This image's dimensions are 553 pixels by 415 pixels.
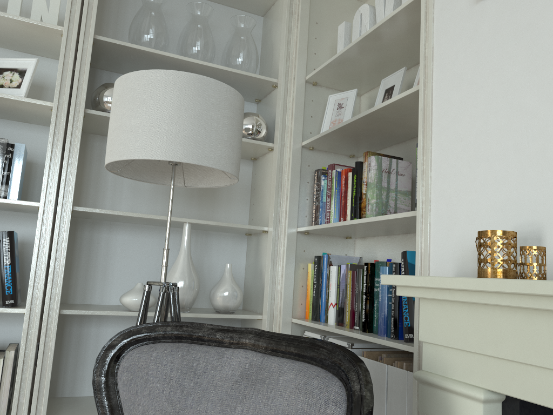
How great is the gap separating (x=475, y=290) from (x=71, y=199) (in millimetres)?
1533

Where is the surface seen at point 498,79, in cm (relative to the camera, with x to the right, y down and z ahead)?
(55, -32, 119)

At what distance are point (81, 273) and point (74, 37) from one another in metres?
1.03

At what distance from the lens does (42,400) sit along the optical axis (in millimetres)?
1770

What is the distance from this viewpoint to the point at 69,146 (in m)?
1.89

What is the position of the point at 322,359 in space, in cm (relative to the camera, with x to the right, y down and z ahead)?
(10, 34, 107)

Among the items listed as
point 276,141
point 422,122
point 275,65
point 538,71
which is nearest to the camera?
point 538,71

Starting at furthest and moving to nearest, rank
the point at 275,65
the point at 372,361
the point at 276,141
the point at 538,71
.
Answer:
the point at 275,65
the point at 276,141
the point at 372,361
the point at 538,71

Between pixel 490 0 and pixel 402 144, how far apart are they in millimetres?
904

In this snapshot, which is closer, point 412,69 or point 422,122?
point 422,122

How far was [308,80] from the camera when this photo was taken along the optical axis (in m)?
2.32

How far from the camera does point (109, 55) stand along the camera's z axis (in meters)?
2.18

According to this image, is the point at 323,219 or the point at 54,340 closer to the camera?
the point at 54,340

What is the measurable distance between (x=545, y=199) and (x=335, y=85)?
147cm

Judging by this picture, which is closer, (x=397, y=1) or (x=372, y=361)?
(x=372, y=361)

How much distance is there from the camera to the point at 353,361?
993mm

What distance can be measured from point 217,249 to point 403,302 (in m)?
1.19

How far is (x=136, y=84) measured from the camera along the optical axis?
1407 mm

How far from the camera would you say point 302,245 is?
2238mm

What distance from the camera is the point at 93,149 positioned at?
229 cm

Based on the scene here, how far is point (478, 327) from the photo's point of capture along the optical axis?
0.94m

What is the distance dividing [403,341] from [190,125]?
0.95m

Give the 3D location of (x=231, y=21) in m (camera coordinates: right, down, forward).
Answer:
(-0.24, -0.97, 2.52)
